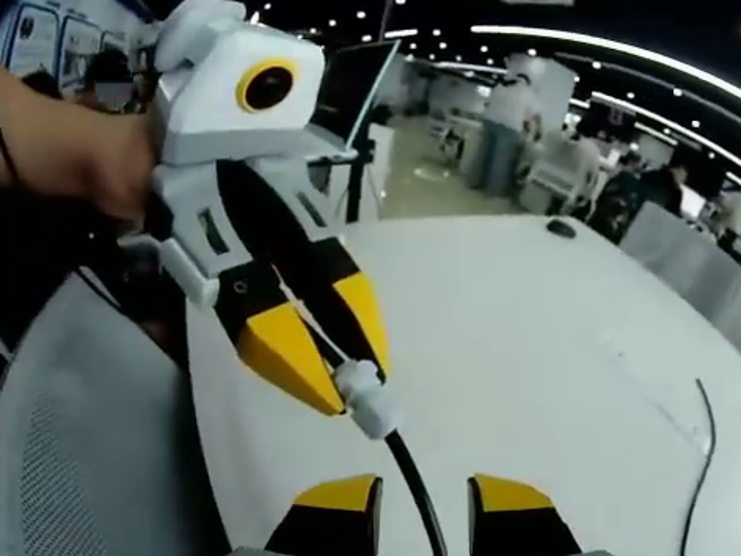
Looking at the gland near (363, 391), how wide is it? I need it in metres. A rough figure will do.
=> Maybe 0.02 metres.
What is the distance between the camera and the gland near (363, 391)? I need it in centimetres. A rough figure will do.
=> Estimated at 12 centimetres.
